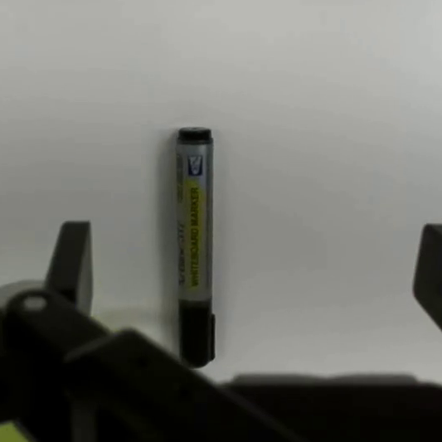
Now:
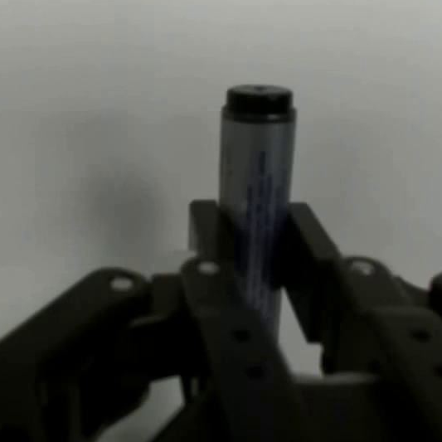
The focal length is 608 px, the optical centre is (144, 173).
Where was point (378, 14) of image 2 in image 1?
[318, 40]
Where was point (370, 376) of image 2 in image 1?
on the gripper
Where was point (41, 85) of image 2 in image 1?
[98, 76]
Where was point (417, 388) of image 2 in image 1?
on the gripper
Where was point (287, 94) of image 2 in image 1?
moved
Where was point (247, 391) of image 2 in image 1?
on the gripper
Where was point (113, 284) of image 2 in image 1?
on the gripper
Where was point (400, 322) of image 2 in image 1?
on the gripper
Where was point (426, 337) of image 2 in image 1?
on the gripper
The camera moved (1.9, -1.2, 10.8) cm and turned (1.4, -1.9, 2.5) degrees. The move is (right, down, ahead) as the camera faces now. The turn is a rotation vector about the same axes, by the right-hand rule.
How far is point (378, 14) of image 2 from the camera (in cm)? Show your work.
Match in image 1: (318, 40)
Lens distortion: small
Without the rotation = (318, 40) rotated by (-1.4, 1.9, -2.5) degrees = (333, 46)
Parallax in x = 333 − 378 = -45 px
Pixels from centre = 333 − 144 = 189 px
Depth = (focal length × move right − pixels from centre × move ahead) ÷ parallax = (608 × 1.9 − 189 × 10.8) ÷ (-45) = (1155.2 − 2041.2) ÷ (-45) = -886 ÷ (-45) = 19.7 cm
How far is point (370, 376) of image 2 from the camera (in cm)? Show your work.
Match in image 1: it moves with the camera, so can't triangulate
Depth by eye ≈ 10.1 cm
